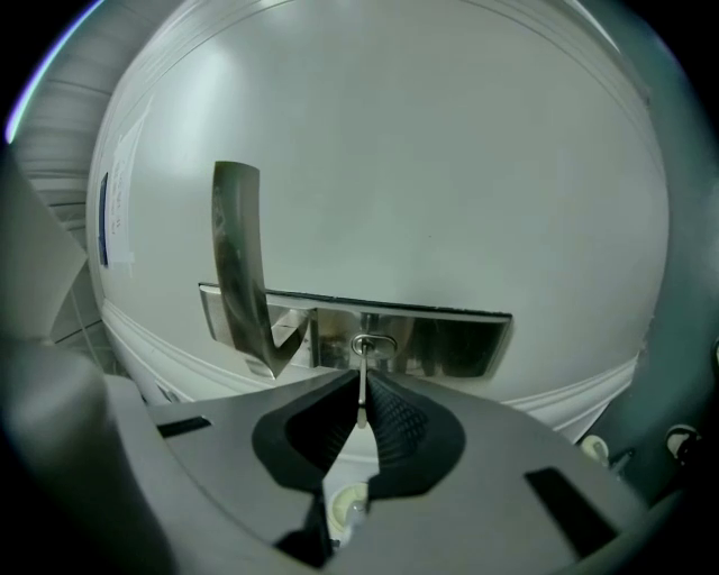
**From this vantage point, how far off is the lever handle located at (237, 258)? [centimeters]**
7.1

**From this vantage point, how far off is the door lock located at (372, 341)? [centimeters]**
13.6

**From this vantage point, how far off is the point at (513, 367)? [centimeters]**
14.6

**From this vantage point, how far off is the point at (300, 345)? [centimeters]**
13.3

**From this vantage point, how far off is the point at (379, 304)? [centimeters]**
13.6

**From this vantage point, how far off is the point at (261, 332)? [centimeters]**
8.7

